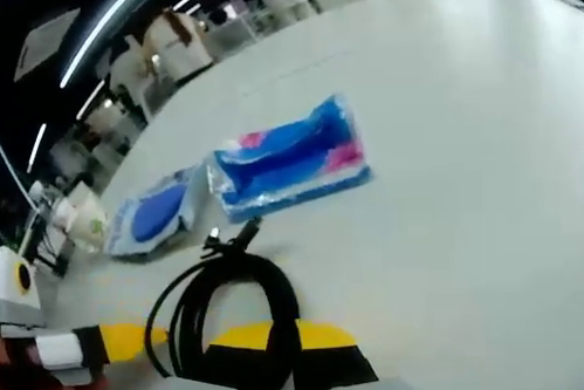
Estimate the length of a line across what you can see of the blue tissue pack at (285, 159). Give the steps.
Physical size: about 13.2 cm
Endpoints: (210, 185), (357, 136)
Size in pixels = sqrt((357 - 210)^2 + (185 - 136)^2) = 155 px
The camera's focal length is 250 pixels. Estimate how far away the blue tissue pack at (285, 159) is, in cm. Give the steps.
Distance = focal length * physical size / size in pixels = 250 * 13.2 / 155 = 21.3 cm
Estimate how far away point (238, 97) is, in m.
0.43
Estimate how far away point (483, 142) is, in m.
0.13
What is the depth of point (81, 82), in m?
3.18
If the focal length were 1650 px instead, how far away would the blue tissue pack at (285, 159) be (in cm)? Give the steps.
Distance = focal length * physical size / size in pixels = 1650 * 13.2 / 155 = 140.5 cm
